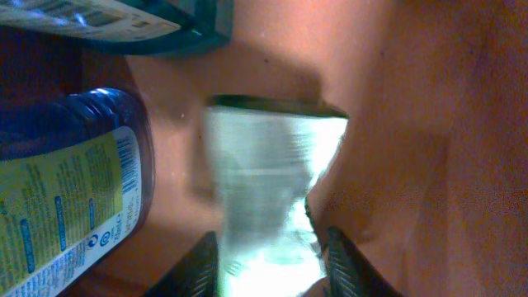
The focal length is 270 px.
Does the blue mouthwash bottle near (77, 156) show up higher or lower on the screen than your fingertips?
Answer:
higher
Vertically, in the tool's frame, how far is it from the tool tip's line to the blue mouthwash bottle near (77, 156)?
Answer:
2.8 cm up
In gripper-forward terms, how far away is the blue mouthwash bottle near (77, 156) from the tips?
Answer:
approx. 1.4 cm
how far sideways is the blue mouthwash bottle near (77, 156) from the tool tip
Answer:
6.6 cm left
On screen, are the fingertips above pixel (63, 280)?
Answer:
yes
